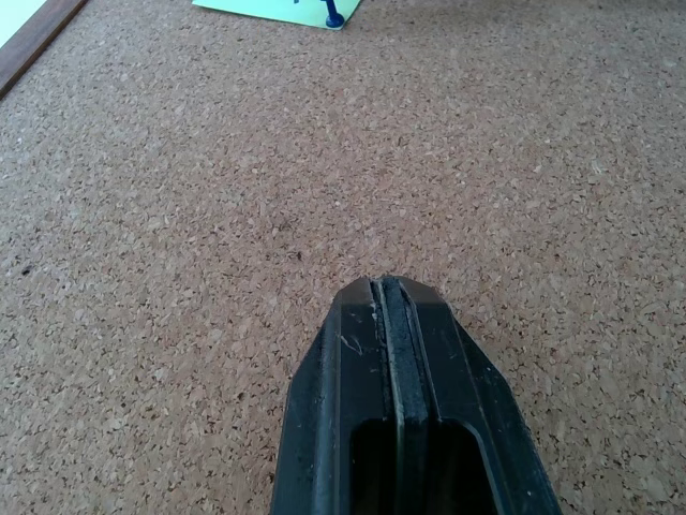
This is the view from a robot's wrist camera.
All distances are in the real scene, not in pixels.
[INFO] point (444, 427) → point (338, 304) length: 3.6 centimetres
[INFO] 3D distance between point (560, 304) and point (91, 318): 12.2 centimetres
[INFO] point (459, 359) depth (from camera): 6.7 centimetres
[INFO] closer to camera (point (646, 444) vs point (91, 318)): point (646, 444)
[INFO] point (444, 427) distance to camera: 5.8 centimetres
[INFO] depth at point (560, 304): 10.5 centimetres
[INFO] estimated 3D distance, point (646, 444) to point (556, 349): 2.5 centimetres
